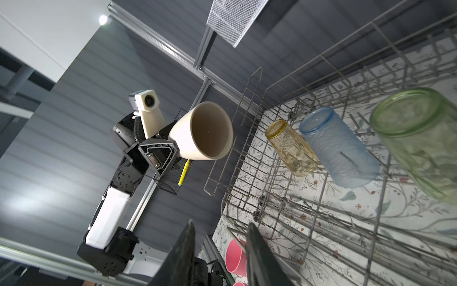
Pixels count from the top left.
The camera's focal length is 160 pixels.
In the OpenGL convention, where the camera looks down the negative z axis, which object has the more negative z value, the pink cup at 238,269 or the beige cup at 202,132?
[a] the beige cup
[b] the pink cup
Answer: [b]
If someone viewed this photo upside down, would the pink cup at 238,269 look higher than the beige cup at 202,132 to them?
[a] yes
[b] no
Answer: [a]
